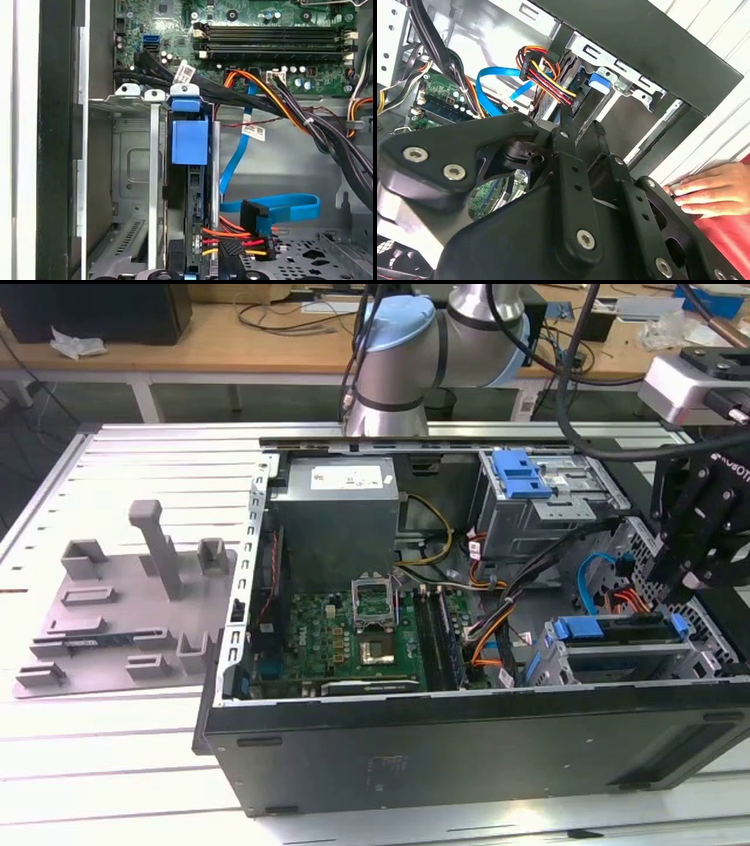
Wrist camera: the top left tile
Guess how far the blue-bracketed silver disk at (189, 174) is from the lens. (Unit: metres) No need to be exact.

0.20

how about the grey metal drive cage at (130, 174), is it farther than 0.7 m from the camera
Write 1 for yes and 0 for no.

0

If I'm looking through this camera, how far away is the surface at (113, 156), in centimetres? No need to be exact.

35

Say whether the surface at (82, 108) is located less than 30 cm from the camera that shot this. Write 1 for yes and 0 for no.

1

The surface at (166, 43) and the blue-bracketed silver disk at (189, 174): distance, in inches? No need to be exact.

7

